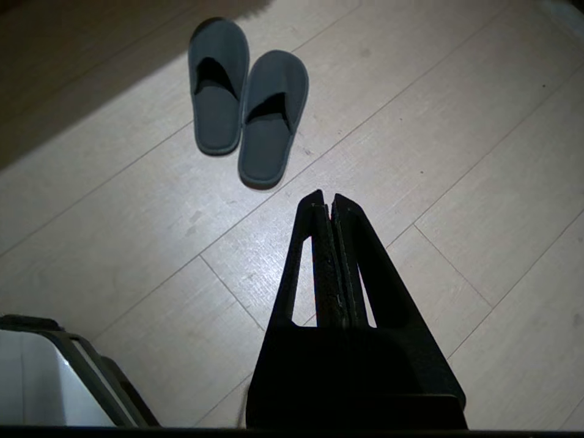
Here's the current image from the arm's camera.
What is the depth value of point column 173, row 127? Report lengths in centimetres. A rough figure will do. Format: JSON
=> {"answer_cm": 71}
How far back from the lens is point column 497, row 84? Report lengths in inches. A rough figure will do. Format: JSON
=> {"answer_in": 31}
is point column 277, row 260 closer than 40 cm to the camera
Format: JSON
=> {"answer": false}
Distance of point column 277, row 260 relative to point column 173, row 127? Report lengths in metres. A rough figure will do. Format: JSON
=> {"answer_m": 0.30}
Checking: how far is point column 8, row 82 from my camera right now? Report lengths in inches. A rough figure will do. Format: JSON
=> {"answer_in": 28}
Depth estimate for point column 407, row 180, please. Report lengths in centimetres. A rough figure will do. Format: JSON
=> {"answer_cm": 72}
